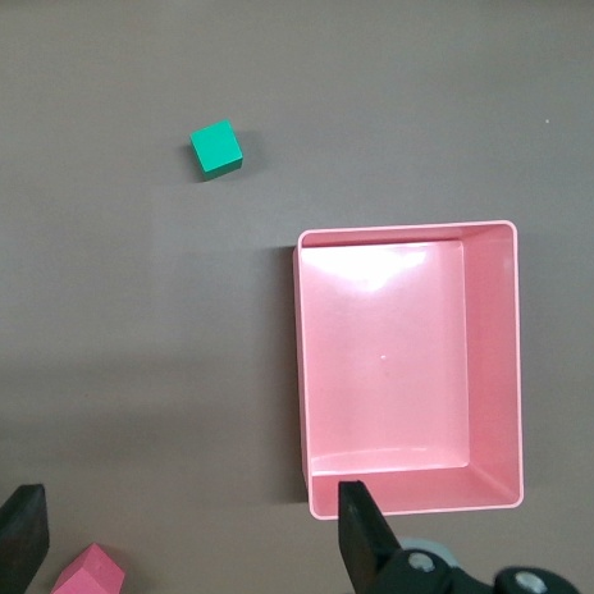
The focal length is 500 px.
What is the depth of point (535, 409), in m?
0.649
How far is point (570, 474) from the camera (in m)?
0.653
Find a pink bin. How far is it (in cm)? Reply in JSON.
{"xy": [409, 307], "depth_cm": 64.2}
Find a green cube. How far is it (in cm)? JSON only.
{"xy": [215, 144], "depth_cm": 58.5}
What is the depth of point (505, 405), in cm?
58.2
